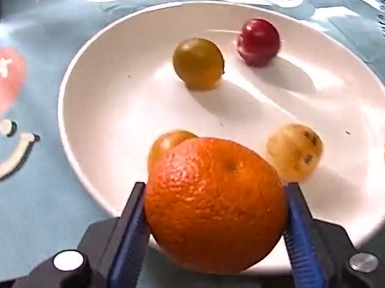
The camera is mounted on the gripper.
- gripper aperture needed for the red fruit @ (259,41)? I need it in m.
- 0.041 meters.
